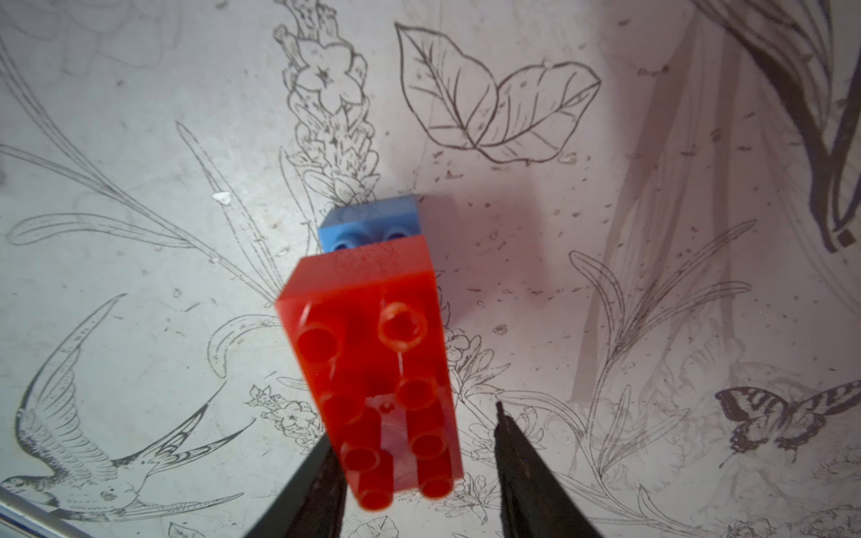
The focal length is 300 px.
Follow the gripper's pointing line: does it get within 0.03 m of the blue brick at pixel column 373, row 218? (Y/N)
N
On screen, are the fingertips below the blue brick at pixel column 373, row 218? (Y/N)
Y
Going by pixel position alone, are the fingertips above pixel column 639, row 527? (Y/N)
Y
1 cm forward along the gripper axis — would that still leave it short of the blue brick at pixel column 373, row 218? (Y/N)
Y
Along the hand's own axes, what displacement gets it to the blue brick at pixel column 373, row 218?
0.016 m left / 0.057 m up / 0.028 m forward
